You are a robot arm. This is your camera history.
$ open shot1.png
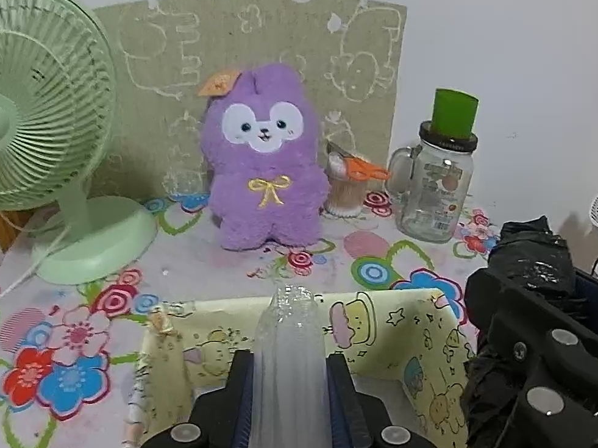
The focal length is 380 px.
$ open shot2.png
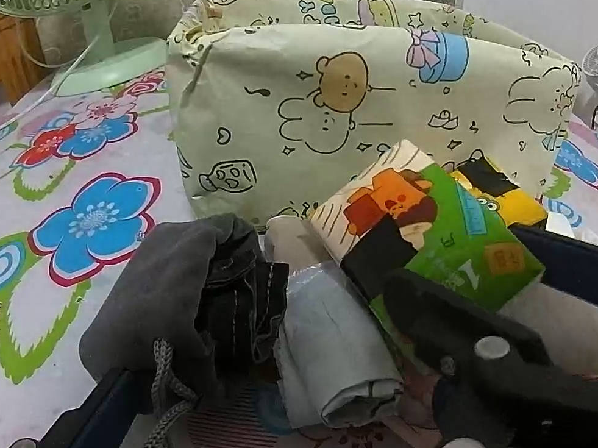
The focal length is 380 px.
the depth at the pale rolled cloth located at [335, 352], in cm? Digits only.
11.3
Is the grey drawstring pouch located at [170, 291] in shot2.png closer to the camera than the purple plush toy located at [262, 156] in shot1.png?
yep
